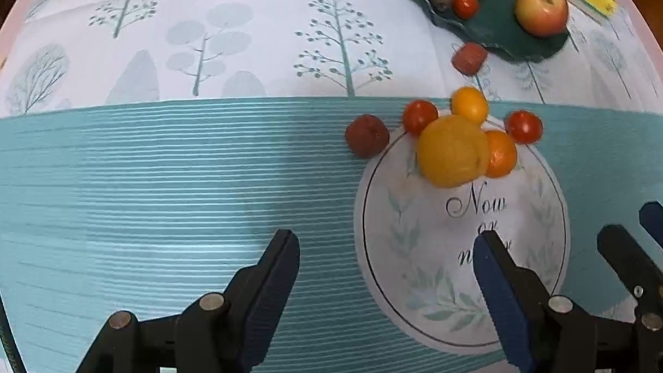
Name the smaller of the two real objects: the dark red tomato at (525,128) or the large yellow fruit at (452,147).
Answer:
the dark red tomato
hey, quick one: which side does the large yellow fruit at (452,147) need to scoot toward to be centred horizontally in the picture?
Answer:
left
The green plate at (494,29) is staying where it is; to get the large yellow fruit at (452,147) there, must it go farther from the camera or closer to it?
Answer:
farther
In the wrist camera's frame, what's the left/right, up/down and forward/back translation from the apple at (540,9) to the green plate at (494,29)?
Answer:
left by 5.1 cm, then down by 2.2 cm, then forward by 2.4 cm
